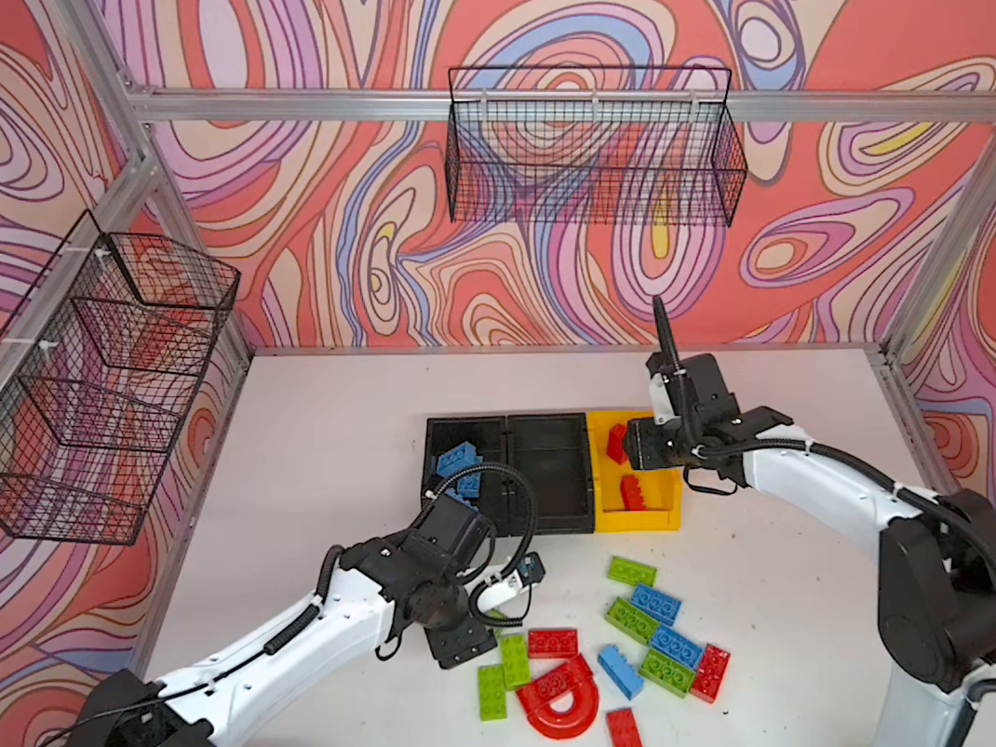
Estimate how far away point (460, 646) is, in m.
0.743
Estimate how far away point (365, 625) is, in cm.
55.0
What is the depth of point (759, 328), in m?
1.271
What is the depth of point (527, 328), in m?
1.259
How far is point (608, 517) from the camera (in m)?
0.970
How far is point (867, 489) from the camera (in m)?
0.568
